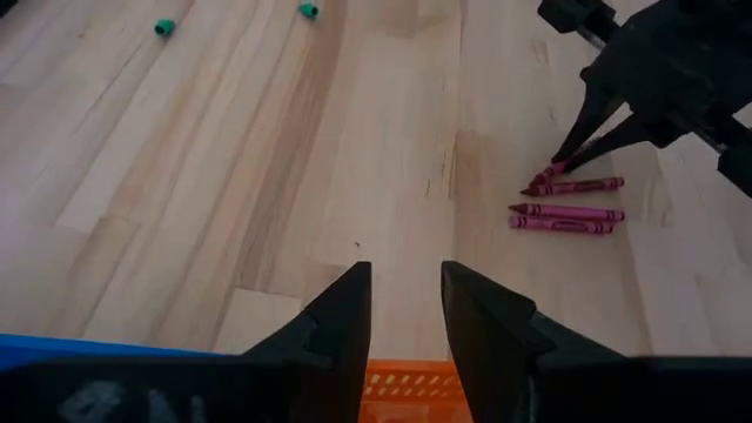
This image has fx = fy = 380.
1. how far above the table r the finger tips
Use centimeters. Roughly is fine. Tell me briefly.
I'd estimate 13 cm.
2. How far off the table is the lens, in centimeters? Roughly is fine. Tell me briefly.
It's 23 cm up.
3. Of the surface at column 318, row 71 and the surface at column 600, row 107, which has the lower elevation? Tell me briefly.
It's the surface at column 318, row 71.
